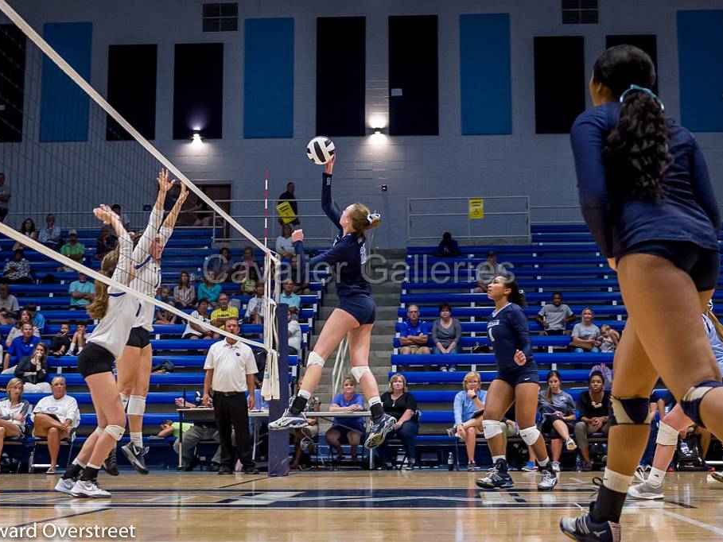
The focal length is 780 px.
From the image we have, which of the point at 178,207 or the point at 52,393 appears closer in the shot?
the point at 178,207

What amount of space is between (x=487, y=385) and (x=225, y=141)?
36.9 ft

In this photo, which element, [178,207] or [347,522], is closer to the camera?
[347,522]

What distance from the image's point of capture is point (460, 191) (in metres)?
21.1

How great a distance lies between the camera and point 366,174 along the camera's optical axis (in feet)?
69.5

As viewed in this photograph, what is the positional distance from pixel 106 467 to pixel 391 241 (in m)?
13.8

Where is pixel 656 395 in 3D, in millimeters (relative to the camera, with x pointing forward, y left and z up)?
(12731, -4800, -2025)

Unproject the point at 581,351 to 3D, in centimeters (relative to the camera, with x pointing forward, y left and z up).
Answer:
(1485, -417, -153)

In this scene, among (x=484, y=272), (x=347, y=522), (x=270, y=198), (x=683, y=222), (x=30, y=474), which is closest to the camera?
(x=683, y=222)

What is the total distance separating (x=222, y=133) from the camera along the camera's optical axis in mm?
21615

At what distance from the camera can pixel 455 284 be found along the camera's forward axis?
1783cm

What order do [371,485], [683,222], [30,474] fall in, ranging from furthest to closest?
1. [30,474]
2. [371,485]
3. [683,222]

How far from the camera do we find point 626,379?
3384 mm

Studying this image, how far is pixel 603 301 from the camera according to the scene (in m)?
17.2

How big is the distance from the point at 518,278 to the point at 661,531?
13.9 m

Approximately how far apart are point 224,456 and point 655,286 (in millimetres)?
9738

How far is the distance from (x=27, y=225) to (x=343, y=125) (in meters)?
8.50

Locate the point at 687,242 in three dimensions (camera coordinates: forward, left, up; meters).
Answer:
(2.89, -1.20, 0.10)

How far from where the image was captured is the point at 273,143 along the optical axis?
21463 mm

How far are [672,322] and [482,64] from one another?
63.6 feet

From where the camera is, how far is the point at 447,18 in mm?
21475

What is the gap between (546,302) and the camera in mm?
17276

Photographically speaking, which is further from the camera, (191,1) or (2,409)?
(191,1)
